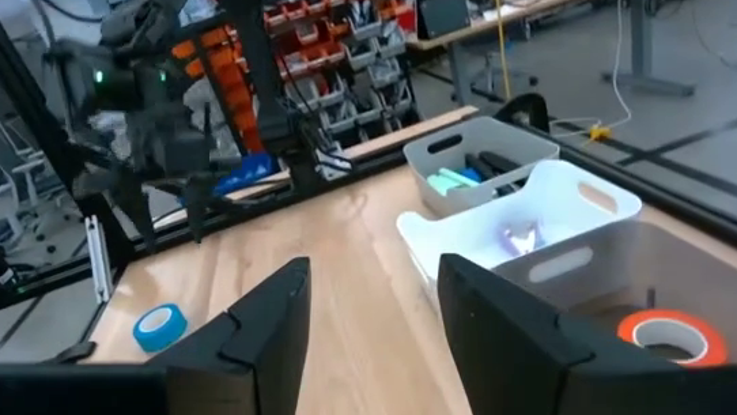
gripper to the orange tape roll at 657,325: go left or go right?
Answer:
For the orange tape roll at 657,325, it's right.
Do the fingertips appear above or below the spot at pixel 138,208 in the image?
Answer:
In the image, the fingertips are below the spot at pixel 138,208.
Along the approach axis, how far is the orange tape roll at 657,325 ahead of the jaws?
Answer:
Around 17.3 cm forward.
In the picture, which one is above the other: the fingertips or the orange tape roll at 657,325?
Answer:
In the picture, the fingertips are above the orange tape roll at 657,325.
